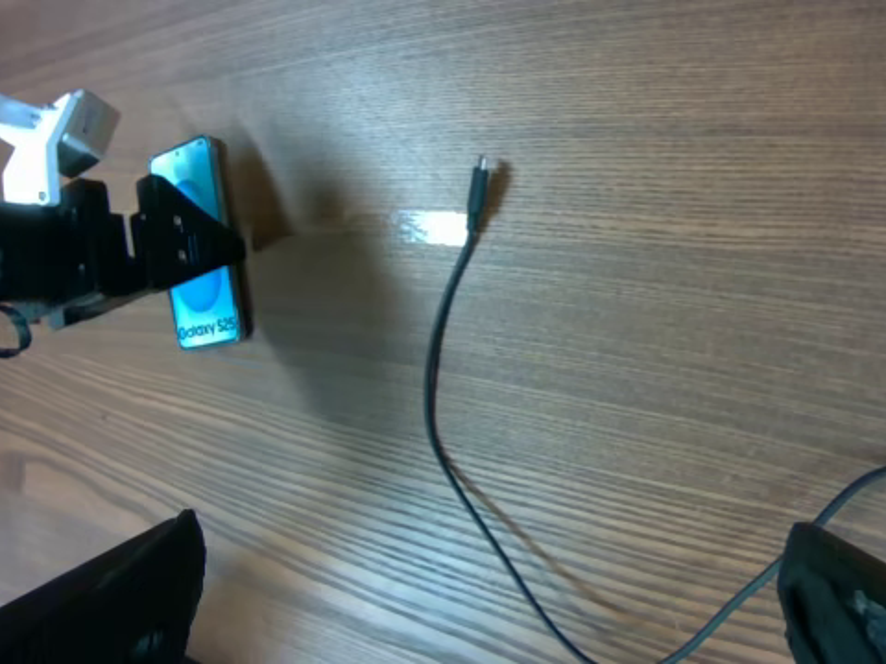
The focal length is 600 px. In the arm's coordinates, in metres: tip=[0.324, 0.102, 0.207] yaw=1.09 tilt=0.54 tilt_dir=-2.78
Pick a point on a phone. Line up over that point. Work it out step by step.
Phone: at (205, 297)
Where the gripper would land: (678, 371)
Gap right in the image: about -0.322 m
Gap up in the image: about 0.032 m
Image right, in the arm's axes = (cos(yaw), sin(yaw)) = (cos(1.09), sin(1.09)) = (0.462, 0.887)
Image up, in the arm's axes = (-sin(yaw), cos(yaw)) = (-0.887, 0.462)
Move = gap right * image right + gap up * image up = -0.322 * (0.462, 0.887) + 0.032 * (-0.887, 0.462) = (-0.177, -0.271) m
New position = tip + move = (0.324, 0.102) + (-0.177, -0.271) = (0.147, -0.169) m
Distance to move = sqrt((-0.177)^2 + (-0.271)^2) = 0.324 m
Lined up already (within 0.02 m)? 0.324 >= 0.02, so no
